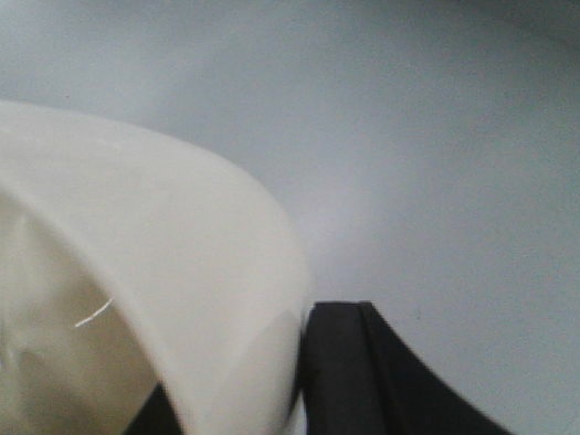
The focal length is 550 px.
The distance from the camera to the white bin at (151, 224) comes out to 0.18 metres.
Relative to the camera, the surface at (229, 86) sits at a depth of 1.55 metres.
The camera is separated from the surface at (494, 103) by 1.46 metres.
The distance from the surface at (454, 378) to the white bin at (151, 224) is 0.99 metres.
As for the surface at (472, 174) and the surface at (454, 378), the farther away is the surface at (472, 174).
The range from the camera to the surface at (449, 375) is 1.06 metres.
